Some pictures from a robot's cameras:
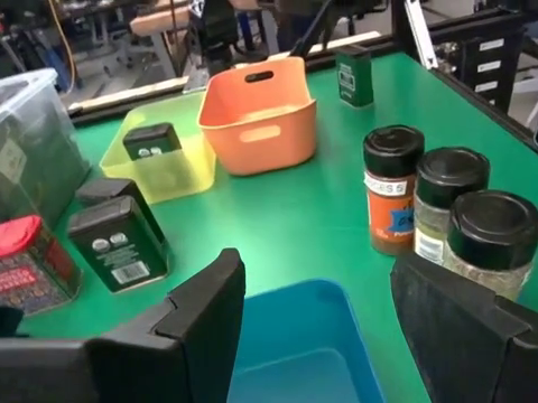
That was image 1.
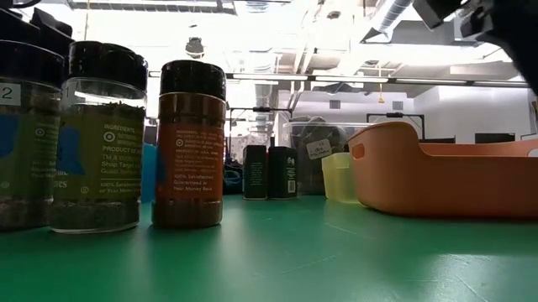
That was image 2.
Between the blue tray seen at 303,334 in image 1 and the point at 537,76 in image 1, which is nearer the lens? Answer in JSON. {"result": "blue tray seen at 303,334 in image 1"}
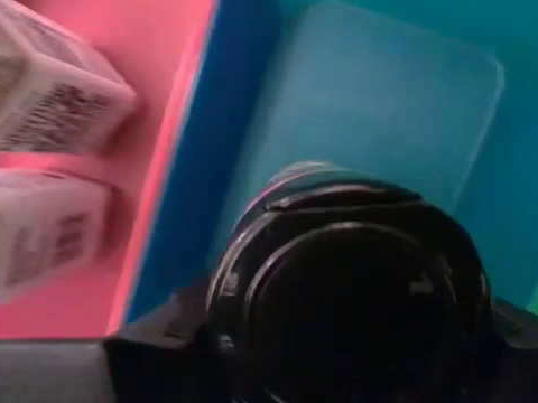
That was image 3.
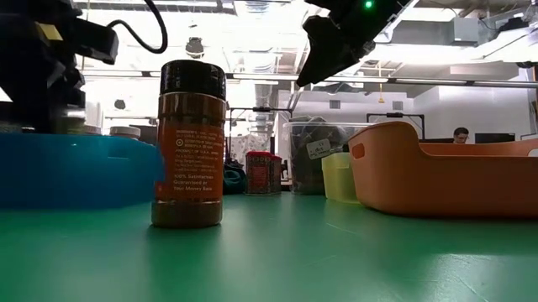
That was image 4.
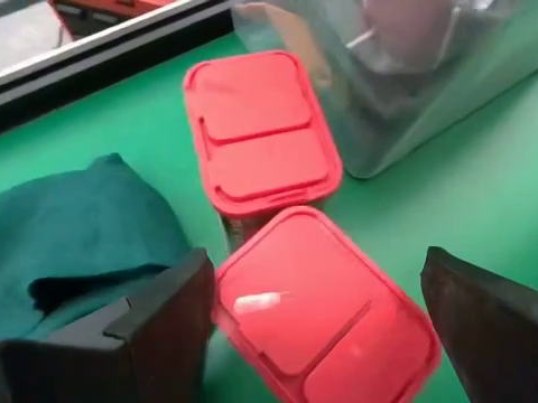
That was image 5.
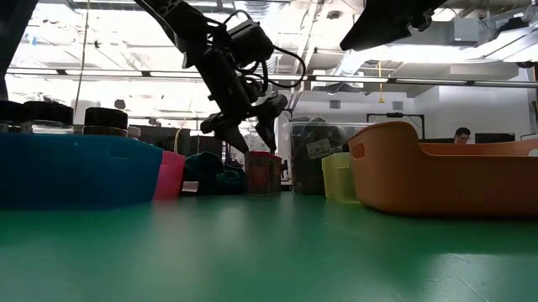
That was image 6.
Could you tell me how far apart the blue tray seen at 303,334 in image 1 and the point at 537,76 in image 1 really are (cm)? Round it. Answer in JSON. {"result_cm": 250}
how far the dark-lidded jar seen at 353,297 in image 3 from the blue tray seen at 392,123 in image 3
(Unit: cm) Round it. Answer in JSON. {"result_cm": 14}
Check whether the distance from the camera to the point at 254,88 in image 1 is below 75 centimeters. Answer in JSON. {"result": true}
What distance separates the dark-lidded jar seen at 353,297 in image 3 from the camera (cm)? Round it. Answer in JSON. {"result_cm": 6}
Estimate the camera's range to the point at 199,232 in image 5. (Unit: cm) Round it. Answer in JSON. {"result_cm": 20}
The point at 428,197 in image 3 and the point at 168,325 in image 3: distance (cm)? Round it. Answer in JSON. {"result_cm": 15}
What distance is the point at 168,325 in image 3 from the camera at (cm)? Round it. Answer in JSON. {"result_cm": 6}
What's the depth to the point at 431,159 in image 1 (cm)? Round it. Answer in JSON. {"result_cm": 24}
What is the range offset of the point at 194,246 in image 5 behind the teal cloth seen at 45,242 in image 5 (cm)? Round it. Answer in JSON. {"result_cm": 5}
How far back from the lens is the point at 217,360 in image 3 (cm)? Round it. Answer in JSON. {"result_cm": 6}
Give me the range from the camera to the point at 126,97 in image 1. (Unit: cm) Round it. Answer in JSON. {"result_cm": 82}
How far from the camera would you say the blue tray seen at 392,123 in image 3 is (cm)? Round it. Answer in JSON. {"result_cm": 18}
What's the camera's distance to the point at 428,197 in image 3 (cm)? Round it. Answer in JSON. {"result_cm": 18}
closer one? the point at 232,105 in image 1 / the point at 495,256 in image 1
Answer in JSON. {"result": "point at 495,256 in image 1"}
